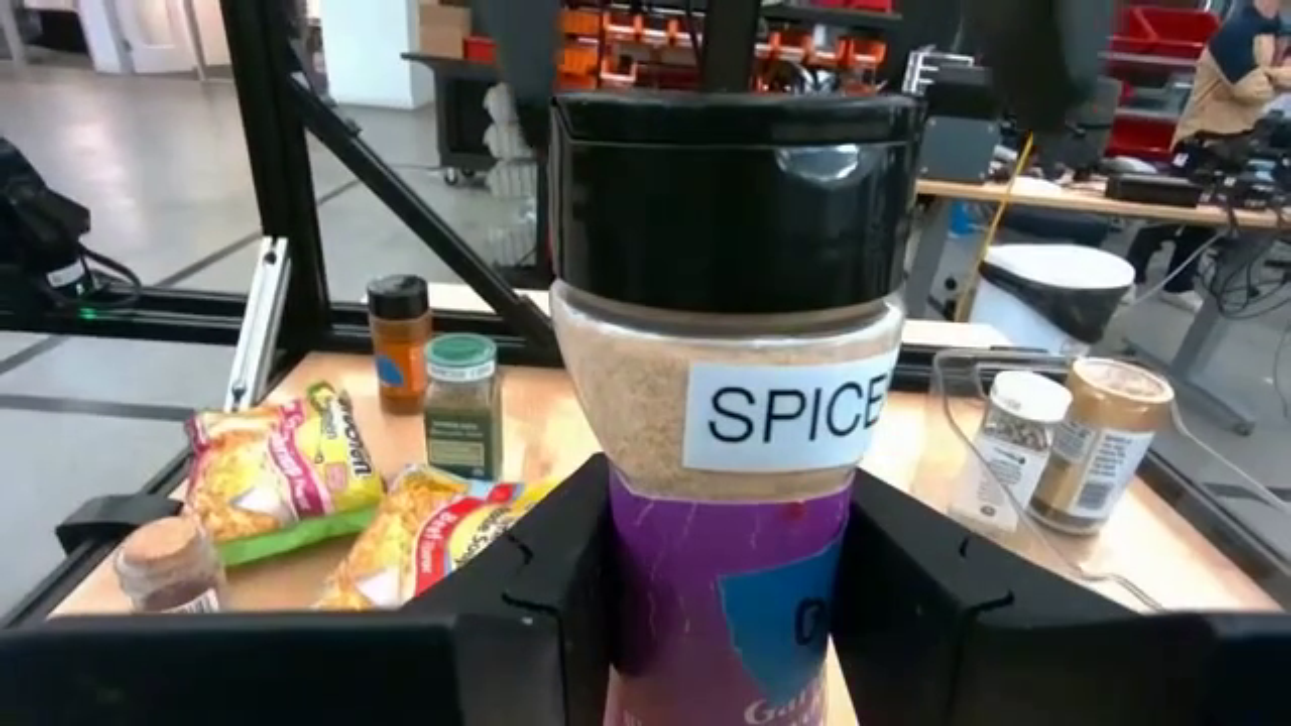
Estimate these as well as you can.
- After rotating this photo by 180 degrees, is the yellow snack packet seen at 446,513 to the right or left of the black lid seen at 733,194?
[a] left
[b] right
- b
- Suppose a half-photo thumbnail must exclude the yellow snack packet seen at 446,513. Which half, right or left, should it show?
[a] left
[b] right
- b
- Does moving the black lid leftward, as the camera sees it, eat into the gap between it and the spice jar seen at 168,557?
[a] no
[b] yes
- b
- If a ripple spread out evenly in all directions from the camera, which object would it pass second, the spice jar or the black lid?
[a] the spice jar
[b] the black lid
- a
